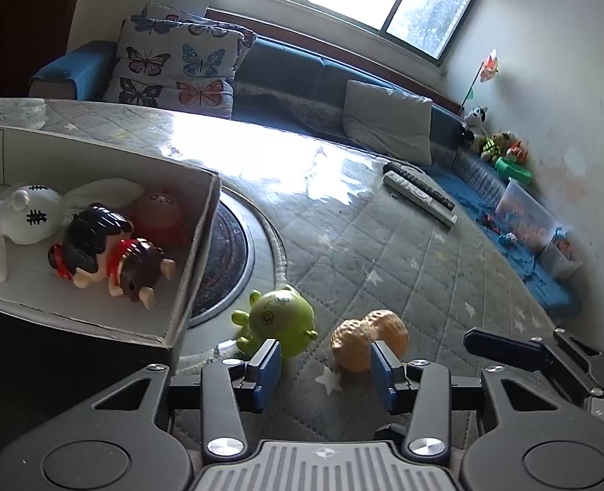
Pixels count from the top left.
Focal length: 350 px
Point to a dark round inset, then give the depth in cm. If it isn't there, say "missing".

[227, 253], 33.4 cm

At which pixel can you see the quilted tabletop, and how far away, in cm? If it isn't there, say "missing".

[370, 240], 44.1 cm

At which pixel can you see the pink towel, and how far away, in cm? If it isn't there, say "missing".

missing

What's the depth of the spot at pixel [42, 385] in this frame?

16.2 cm

